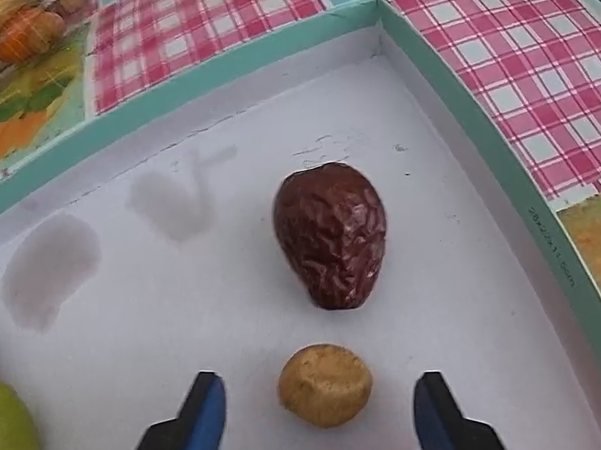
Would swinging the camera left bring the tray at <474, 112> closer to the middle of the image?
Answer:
No.
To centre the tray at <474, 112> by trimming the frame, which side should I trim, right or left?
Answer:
Left.
